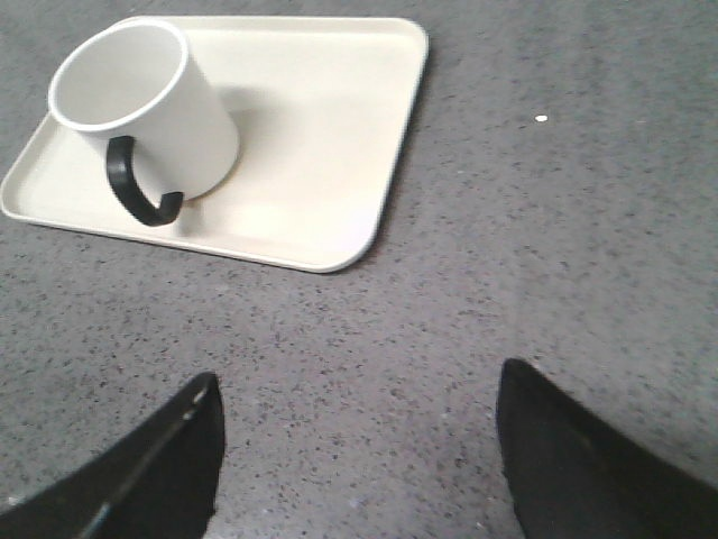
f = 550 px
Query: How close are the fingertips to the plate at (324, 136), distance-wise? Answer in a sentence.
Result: The plate at (324, 136) sits 0.306 m from the gripper's fingertips.
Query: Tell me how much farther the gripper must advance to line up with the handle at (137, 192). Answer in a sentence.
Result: In the pointing direction, the distance still to close between the jaws and the handle at (137, 192) is 0.220 m.
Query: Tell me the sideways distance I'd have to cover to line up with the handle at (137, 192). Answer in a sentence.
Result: I need to move sideways to line up with the handle at (137, 192), and the move is 0.133 m left.
